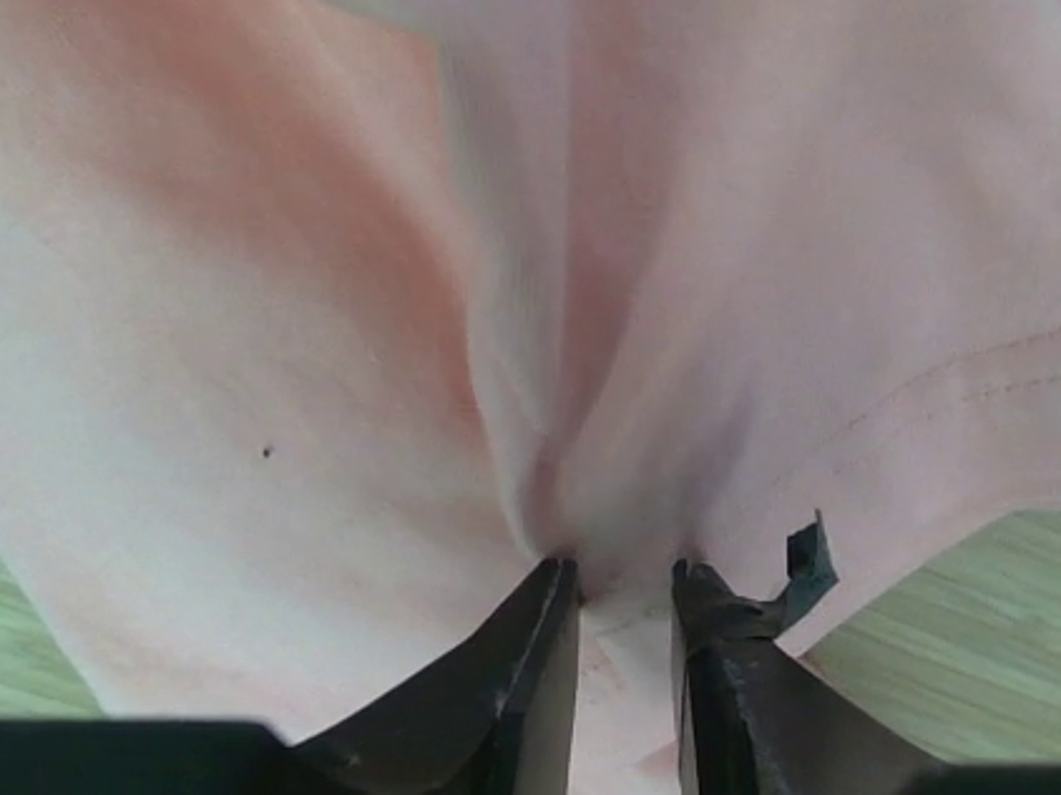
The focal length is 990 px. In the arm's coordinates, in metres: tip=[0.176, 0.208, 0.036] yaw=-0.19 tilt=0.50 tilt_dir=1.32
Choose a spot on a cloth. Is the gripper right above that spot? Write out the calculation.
Cloth: pixel (330, 247)
Going straight down, the gripper lands at: (620, 567)
Gap right in the picture ≈ -0.041 m
Gap up in the picture ≈ 0.050 m
Picture right, in the arm's axes = (cos(yaw), sin(yaw)) = (cos(-0.19), sin(-0.19)) = (0.982, -0.189)
Picture up, in the arm's axes = (-sin(yaw), cos(yaw)) = (0.189, 0.982)
Move = gap right × picture right + gap up × picture up = -0.041 × (0.982, -0.189) + 0.050 × (0.189, 0.982) = (-0.031, 0.057) m
New position = tip + move = (0.176, 0.208) + (-0.031, 0.057) = (0.145, 0.265) m
Length of the move = √((-0.031)² + 0.057²) = 0.065 m
Lined up (within 0.02 m)? 0.065 ≥ 0.02, so no
